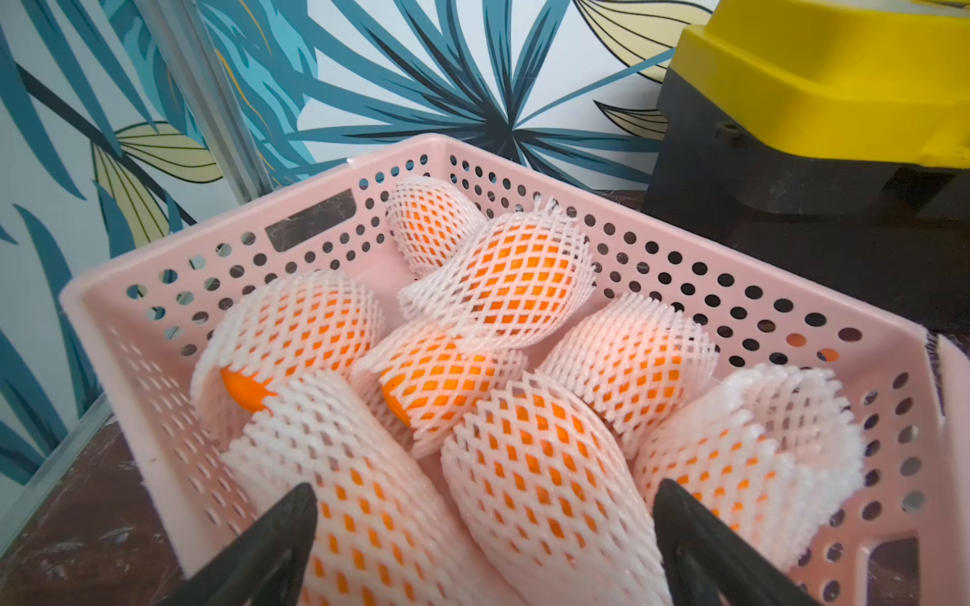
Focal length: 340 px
Compared with the jaws, the pale pink basket at pixel 773,316 is off to the right.
The pale pink basket at pixel 773,316 is at a depth of 0.190 meters.
